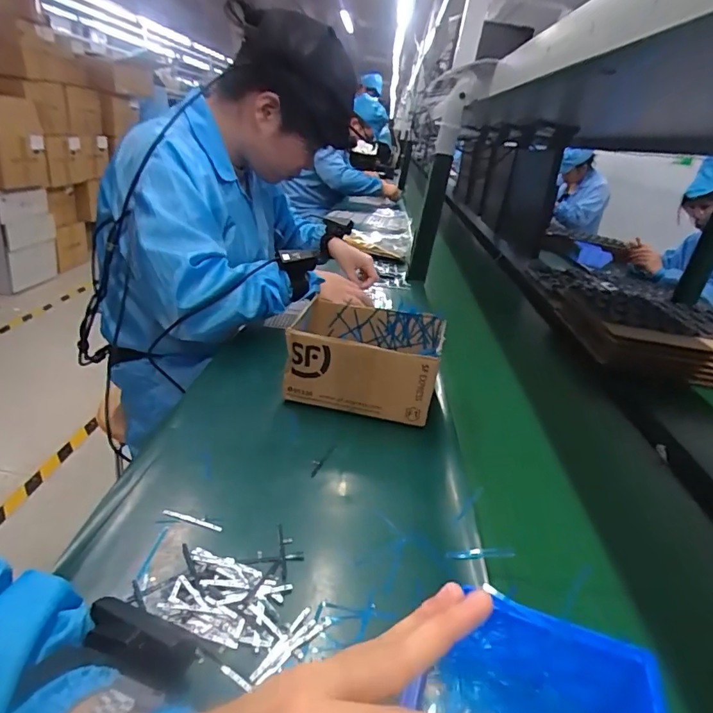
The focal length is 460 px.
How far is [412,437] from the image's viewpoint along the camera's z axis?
0.592 m

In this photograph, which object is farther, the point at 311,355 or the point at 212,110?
the point at 212,110

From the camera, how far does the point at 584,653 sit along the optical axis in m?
0.295

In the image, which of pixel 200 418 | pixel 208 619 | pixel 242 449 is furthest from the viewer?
pixel 200 418

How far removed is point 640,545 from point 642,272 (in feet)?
4.789

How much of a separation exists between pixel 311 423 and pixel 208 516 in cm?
19.3

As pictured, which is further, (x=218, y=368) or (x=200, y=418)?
(x=218, y=368)

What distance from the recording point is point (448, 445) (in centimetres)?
58.0

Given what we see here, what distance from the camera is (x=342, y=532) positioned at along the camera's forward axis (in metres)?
0.439

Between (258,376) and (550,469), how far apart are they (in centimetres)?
49.1

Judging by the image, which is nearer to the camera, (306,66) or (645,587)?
(645,587)

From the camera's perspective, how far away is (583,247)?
1.745 metres

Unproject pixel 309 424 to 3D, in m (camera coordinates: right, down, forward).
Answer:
(-0.061, 0.087, 0.596)

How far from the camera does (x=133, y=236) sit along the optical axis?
2.365 feet

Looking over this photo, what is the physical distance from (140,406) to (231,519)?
1.814 ft

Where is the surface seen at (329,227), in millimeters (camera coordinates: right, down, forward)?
(-63, -297, 1069)

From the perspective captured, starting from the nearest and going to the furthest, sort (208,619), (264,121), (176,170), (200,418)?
1. (208,619)
2. (200,418)
3. (176,170)
4. (264,121)

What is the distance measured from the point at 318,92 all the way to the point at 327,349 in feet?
1.584

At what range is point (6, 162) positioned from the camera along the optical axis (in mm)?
2261

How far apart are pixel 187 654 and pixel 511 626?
8.19 inches

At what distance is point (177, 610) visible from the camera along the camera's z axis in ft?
1.135

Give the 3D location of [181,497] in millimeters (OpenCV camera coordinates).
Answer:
(-173, 139, 456)

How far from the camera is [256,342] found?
83.9 cm
